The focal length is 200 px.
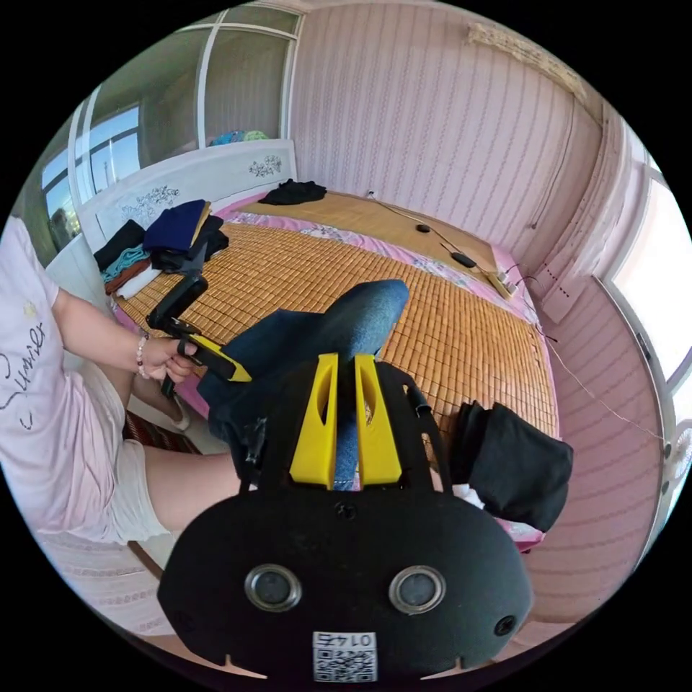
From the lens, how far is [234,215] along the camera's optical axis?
4.011 feet

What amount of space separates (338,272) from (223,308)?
49.0 centimetres

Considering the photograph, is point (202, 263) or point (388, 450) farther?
point (202, 263)

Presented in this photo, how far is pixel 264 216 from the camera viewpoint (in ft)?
3.991

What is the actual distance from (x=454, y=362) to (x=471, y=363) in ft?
0.249

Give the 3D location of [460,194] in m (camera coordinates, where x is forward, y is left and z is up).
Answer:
(1.343, -1.022, 1.436)

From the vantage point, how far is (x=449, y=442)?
1.498ft

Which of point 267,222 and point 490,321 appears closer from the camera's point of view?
point 490,321

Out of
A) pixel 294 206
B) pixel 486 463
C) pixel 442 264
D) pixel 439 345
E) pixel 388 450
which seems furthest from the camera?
pixel 294 206

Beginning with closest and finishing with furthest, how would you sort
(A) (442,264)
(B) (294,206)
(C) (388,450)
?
(C) (388,450) → (A) (442,264) → (B) (294,206)

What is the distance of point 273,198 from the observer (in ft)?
4.658

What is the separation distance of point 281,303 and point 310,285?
145mm

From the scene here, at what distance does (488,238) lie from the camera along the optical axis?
1.509 m

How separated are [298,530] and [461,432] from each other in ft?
1.672

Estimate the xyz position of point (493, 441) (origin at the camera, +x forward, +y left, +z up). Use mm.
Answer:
(371, -336, -205)

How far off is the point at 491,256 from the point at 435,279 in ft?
2.999

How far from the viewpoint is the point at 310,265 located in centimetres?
85.5

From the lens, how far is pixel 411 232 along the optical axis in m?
1.258

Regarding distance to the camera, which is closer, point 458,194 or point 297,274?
point 297,274

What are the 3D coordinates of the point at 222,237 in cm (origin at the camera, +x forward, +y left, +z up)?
(83.4, 65.6, 59.8)

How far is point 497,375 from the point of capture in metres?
0.607

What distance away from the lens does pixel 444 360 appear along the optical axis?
24.37 inches

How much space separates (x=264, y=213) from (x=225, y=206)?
46.2 centimetres
